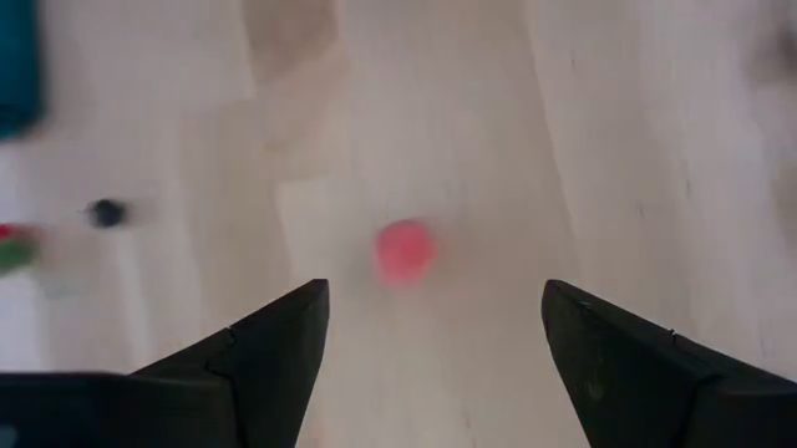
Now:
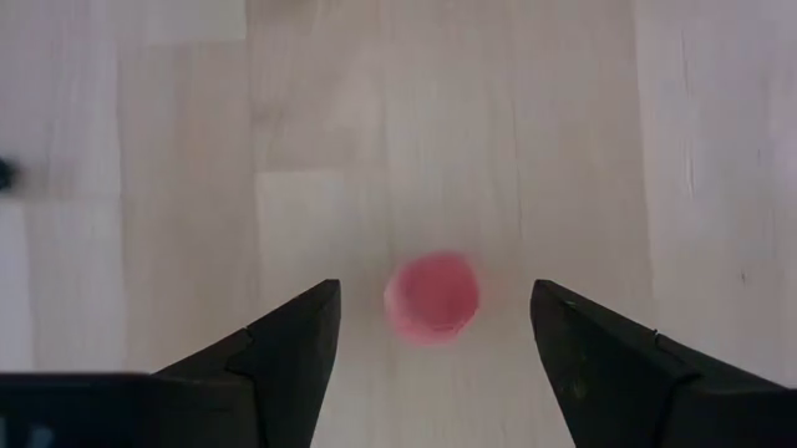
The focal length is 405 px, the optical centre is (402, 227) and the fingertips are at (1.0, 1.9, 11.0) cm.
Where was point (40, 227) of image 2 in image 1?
[141, 244]
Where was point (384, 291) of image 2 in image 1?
[371, 255]
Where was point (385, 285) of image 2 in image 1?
[372, 250]
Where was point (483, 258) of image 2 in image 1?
[438, 223]
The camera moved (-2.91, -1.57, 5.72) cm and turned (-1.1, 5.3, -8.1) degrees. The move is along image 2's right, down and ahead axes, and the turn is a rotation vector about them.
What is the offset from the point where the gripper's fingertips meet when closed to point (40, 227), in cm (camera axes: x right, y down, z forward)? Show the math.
Match in image 1: (141, 244)
Lens distortion: small
With the camera's turn undone = (141, 244) rotated by (1.1, -5.3, 8.1) degrees = (85, 195)
Shift in x = 85 − 40 = 45 px
Pixels from centre = 85 − 402 = -317 px
Depth = (focal length × move right − pixels from centre × move ahead) / shift = (405 × (-2.91) − (-317) × 5.72) / 45 = (-1178.55 − (-1813.24)) / 45 = 634.69 / 45 = 14.1 cm
Right of the camera ≈ -12.8 cm
Down from the camera ≈ 0.0 cm
Offset = (right, down, depth) − fingertips = (-12.8, 0.0, 14.1) − (1.0, 1.9, 11.0) = (-13.8, -1.9, 3.1) cm
Is that point where the fingertips would close? no
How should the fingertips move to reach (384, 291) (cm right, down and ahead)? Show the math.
Match in image 1: (371, 255)
Lens distortion: small
With the camera's turn undone = (371, 255) rotated by (1.1, -5.3, 8.1) degrees = (330, 240)
Shift in x = 330 − 384 = -54 px
Pixels from centre = 330 − 402 = -72 px
Depth = (focal length × move right − pixels from centre × move ahead) / shift = (405 × (-2.91) − (-72) × 5.72) / (-54) = (-1178.55 − (-411.84)) / (-54) = -766.71 / (-54) = 14.2 cm
Right of the camera = (x − centre x) × depth / focal length = (384 − 402) × 14.2 / 405 = -0.6 cm
Down from the camera = (y − centre y) × depth / focal length = (291 − 227) × 14.2 / 405 = 2.2 cm
Offset = (right, down, depth) − fingertips = (-0.6, 2.2, 14.2) − (1.0, 1.9, 11.0) = (-1.6, 0.3, 3.2) cm
Is that point where the fingertips would close? no
